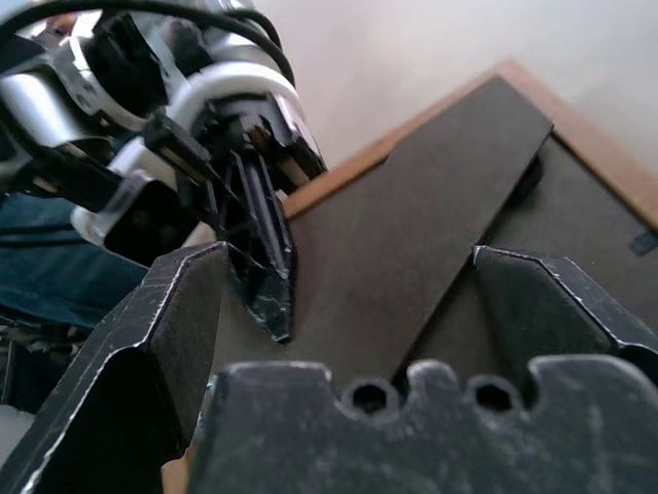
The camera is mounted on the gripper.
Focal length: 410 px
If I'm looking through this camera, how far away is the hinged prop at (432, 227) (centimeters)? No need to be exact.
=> 12 cm
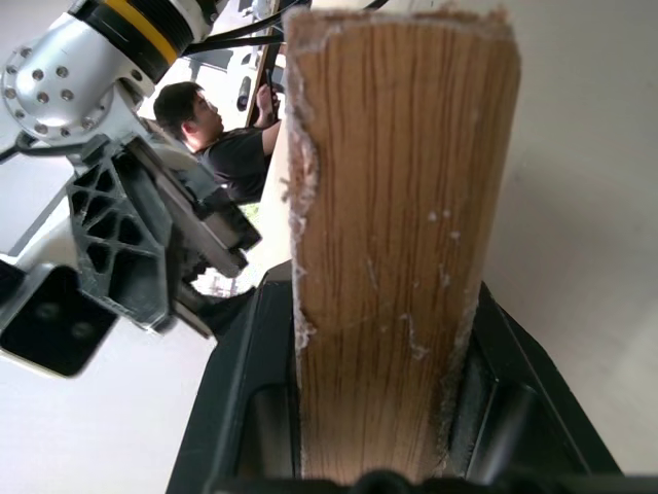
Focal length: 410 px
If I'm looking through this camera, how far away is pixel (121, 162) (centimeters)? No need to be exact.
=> 15 cm
